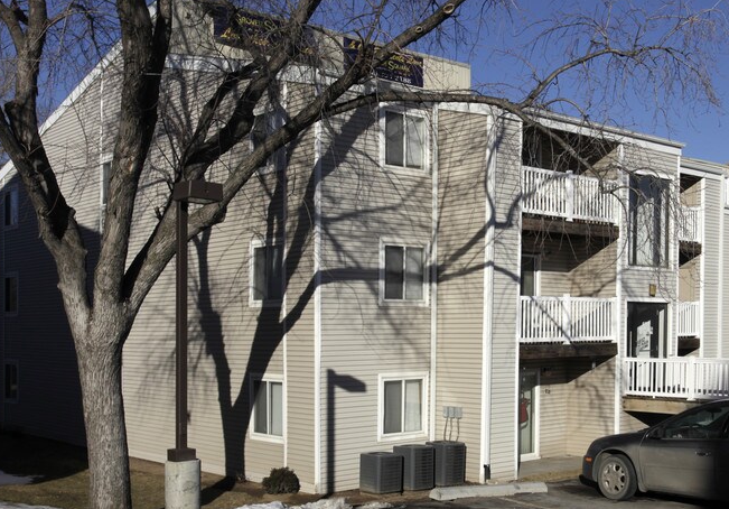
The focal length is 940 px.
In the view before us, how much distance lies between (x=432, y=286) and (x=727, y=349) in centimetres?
1131

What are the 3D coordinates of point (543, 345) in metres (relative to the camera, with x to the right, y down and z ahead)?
(3.65, 1.86, 18.92)

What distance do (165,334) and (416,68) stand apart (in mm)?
8184

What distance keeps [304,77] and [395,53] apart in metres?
3.98

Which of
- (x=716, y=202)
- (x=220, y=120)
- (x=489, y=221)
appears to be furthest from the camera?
(x=716, y=202)

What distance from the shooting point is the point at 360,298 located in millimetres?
17644

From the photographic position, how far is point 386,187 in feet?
59.6

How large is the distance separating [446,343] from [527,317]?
1716mm

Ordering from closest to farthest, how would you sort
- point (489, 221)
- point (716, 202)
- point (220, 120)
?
point (220, 120) → point (489, 221) → point (716, 202)

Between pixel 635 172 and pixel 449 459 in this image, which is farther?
pixel 449 459

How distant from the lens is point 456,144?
18.7 m

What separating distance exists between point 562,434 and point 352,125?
869 cm

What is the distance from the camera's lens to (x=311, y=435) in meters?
17.0

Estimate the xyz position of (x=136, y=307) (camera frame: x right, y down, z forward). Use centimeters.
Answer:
(-306, 72, 1295)

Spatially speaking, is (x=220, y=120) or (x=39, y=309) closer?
(x=220, y=120)

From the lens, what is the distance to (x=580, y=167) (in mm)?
20517

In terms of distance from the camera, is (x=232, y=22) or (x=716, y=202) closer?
(x=232, y=22)

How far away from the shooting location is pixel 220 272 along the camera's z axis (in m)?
19.8

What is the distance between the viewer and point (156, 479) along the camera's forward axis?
19099 mm

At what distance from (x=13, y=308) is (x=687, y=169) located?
64.9 ft

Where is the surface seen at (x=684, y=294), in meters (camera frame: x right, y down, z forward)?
(8.04, 1.00, 23.10)

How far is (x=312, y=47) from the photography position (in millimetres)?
12684

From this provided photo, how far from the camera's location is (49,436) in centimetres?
2664
